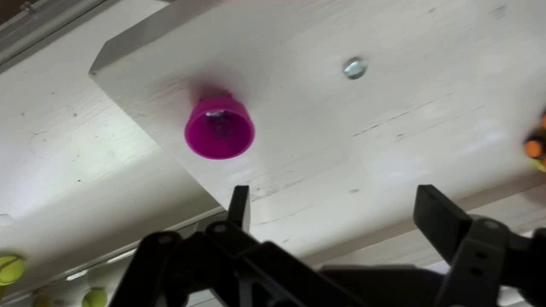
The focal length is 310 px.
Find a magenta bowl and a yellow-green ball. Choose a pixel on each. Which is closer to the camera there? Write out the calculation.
Magenta bowl: at (219, 127), depth ≈ 27.6 cm
Yellow-green ball: at (10, 269), depth ≈ 70.7 cm
Depths: 27.6 < 70.7
Closer: magenta bowl
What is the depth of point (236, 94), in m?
0.28
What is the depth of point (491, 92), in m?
0.32
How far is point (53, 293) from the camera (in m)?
0.84
